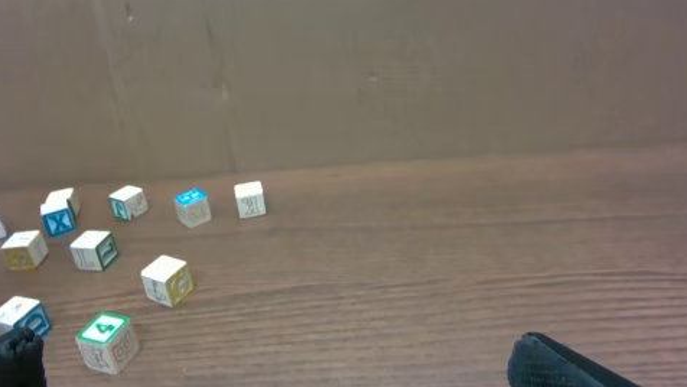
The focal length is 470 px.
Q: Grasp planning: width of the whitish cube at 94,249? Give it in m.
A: 0.044 metres
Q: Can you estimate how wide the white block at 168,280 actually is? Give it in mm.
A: 46 millimetres
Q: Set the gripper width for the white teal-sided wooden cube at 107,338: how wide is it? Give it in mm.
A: 45 millimetres
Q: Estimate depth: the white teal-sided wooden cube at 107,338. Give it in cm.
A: 33.5 centimetres
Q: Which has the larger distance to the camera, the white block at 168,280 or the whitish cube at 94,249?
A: The whitish cube
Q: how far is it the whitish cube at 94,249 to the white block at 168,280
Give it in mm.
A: 112 millimetres
